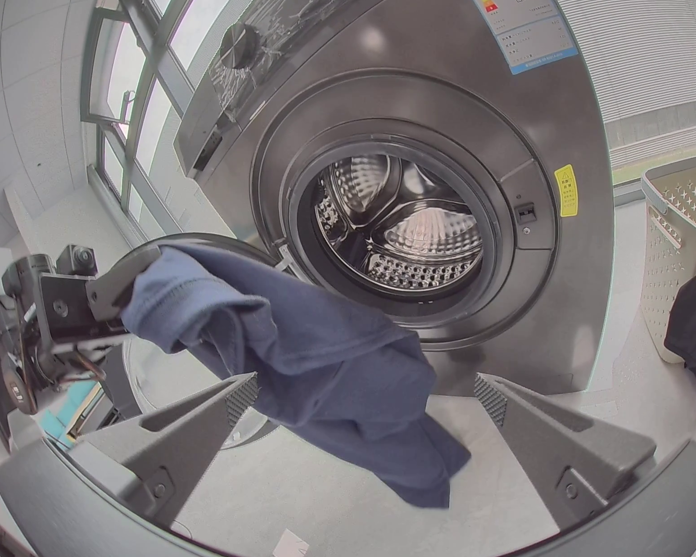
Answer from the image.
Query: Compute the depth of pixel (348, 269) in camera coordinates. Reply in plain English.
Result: Around 49cm.
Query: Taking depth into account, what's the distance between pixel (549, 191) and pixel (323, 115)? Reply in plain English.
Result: Looks like 26cm.
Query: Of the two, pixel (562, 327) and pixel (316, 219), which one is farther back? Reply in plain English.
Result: It's pixel (316, 219).
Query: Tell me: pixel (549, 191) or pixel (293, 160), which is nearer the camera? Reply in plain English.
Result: Looks like pixel (549, 191).
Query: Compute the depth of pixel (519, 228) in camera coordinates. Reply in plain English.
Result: It's 22cm away.
